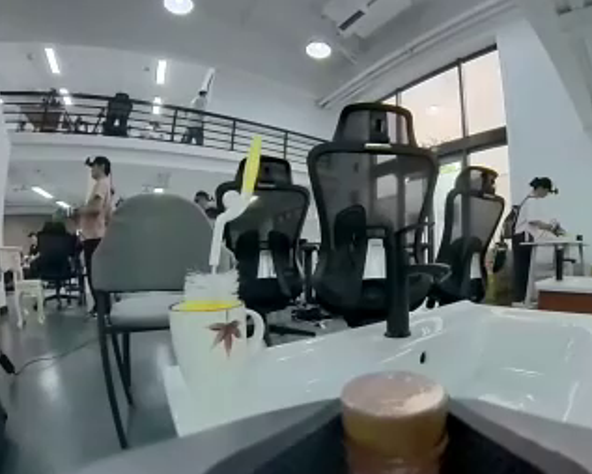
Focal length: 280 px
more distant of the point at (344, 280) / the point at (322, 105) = point at (322, 105)
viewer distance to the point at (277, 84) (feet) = 19.5
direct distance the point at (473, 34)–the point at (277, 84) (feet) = 13.0
